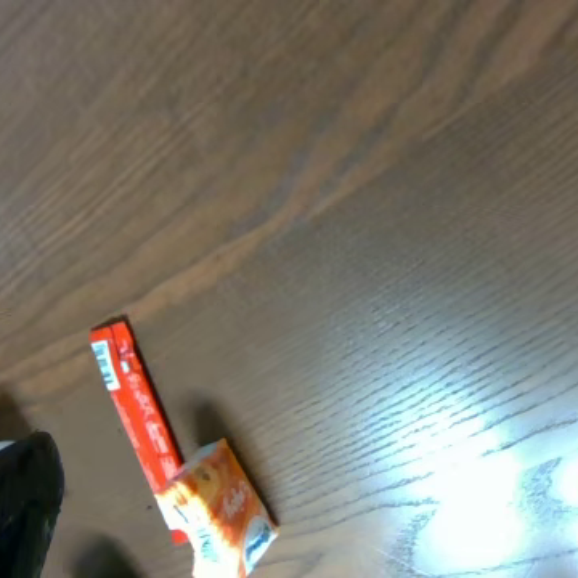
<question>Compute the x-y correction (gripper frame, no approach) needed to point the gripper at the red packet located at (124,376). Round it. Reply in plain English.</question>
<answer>Move the gripper 5in left and 5in down.</answer>
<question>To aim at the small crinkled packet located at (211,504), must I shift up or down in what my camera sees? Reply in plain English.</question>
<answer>Down, in the camera frame.</answer>
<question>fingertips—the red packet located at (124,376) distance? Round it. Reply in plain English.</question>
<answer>approx 11in</answer>
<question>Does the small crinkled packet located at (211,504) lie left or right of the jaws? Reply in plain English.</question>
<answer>My answer: left.</answer>
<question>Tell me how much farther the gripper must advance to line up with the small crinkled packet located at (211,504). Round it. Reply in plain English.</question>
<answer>6in forward.</answer>
